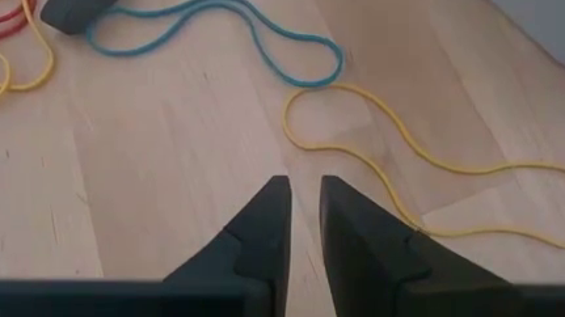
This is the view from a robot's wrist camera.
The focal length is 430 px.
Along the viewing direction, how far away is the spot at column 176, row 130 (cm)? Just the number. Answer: 20.5
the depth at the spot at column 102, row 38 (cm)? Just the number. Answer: 22.2
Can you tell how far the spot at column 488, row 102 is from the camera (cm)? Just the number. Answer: 20.6
